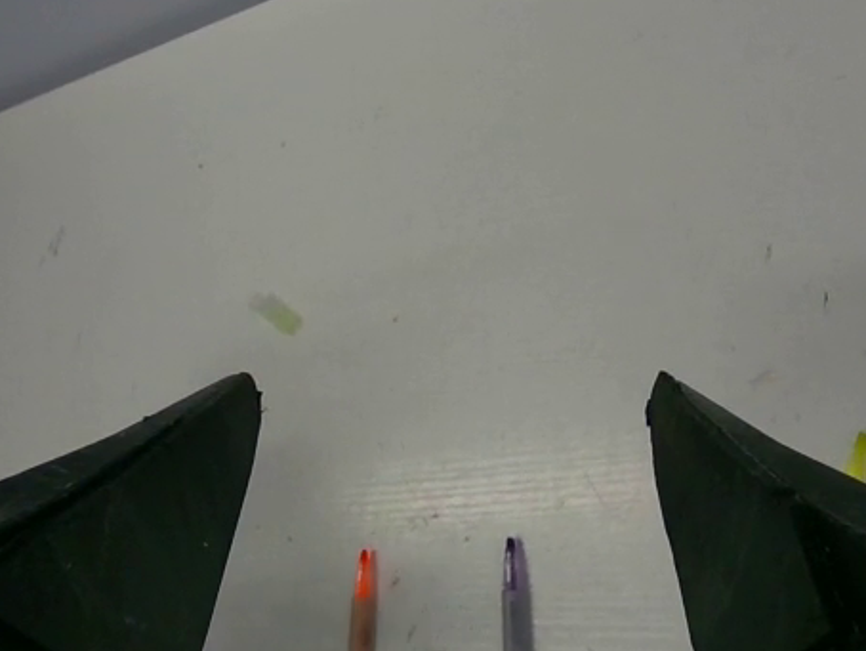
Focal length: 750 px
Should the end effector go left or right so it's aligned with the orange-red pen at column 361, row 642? Left.
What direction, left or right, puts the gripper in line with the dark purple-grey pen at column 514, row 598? Right.
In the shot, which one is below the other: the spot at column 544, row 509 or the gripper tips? The spot at column 544, row 509.
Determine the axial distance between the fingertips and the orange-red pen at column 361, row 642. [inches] ~1.4 in.
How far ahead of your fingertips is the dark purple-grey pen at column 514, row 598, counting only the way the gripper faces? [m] ~0.044 m.
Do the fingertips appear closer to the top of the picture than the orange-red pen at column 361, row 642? Yes.
